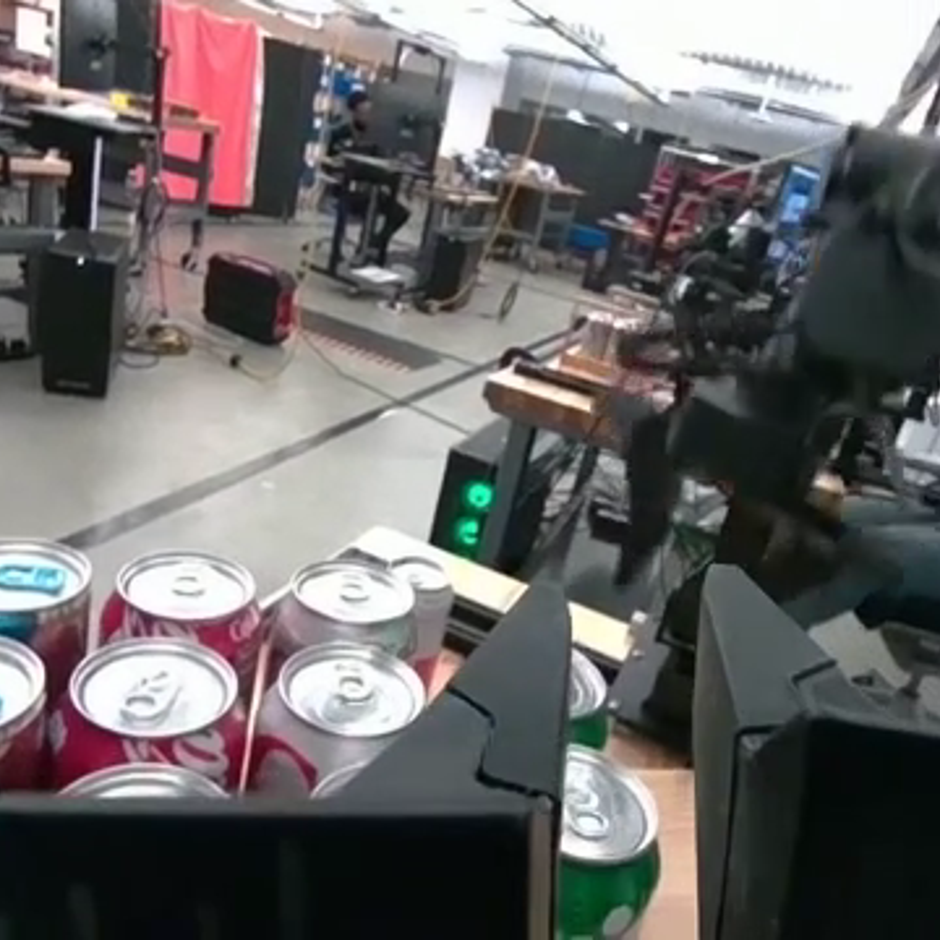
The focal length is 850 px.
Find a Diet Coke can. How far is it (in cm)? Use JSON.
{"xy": [348, 701], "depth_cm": 30.9}
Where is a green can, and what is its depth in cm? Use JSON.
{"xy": [609, 818], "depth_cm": 28.5}
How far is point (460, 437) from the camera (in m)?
4.08
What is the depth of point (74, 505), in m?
2.68
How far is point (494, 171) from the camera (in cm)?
561.9
